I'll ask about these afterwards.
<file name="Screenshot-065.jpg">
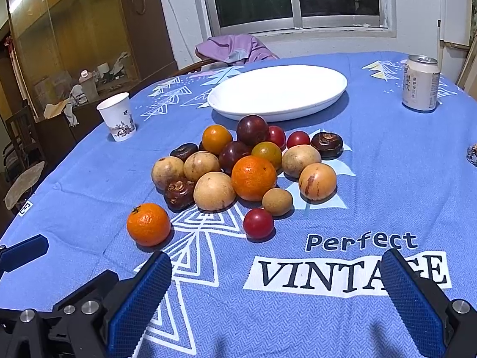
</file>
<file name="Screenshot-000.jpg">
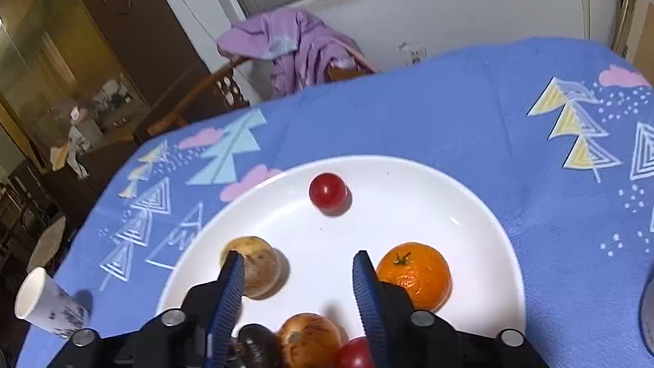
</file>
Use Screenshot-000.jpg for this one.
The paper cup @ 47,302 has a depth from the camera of 24 cm.
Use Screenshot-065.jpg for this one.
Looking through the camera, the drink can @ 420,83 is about 36 cm away.
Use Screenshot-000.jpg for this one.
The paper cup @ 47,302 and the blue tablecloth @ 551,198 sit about 50 cm from each other.
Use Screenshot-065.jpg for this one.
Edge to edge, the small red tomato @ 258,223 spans 3 cm.
